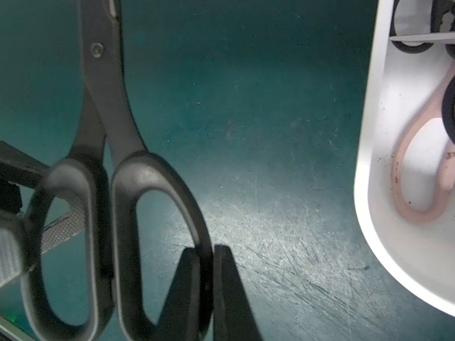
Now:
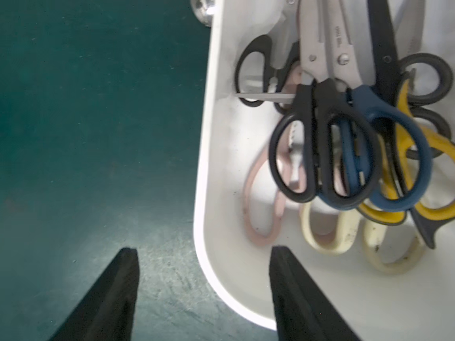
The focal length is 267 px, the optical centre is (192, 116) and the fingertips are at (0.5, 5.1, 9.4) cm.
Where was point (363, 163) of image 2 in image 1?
out of view
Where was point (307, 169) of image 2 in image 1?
out of view
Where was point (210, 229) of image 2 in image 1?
[371, 193]
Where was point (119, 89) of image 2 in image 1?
[235, 46]
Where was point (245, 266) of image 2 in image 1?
[403, 241]
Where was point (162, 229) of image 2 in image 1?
[284, 195]
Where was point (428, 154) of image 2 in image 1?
out of view
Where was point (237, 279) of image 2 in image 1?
[402, 253]
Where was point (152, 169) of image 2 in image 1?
[272, 130]
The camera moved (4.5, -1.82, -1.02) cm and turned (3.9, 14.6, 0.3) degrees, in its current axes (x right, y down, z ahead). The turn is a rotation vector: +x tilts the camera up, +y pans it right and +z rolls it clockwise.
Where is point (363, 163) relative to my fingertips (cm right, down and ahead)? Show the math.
Same point in image 1: out of view, so can't triangulate
Depth by eye ≈ 16.1 cm
Right of the camera ≈ 10.3 cm
Down from the camera ≈ 2.6 cm
Offset = (right, down, depth) - fingertips = (10.3, 2.6, 16.1) - (0.5, 5.1, 9.4) = (9.8, -2.5, 6.7) cm
If I closed now, would that point be between the fingertips? no
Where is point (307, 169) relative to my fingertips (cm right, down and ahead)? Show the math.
Same point in image 1: out of view, so can't triangulate
Depth by eye ≈ 17.4 cm
Right of the camera ≈ 7.5 cm
Down from the camera ≈ 3.2 cm
Offset = (right, down, depth) - fingertips = (7.5, 3.2, 17.4) - (0.5, 5.1, 9.4) = (7.0, -1.9, 8.0) cm
If I closed now, would that point be between the fingertips? no
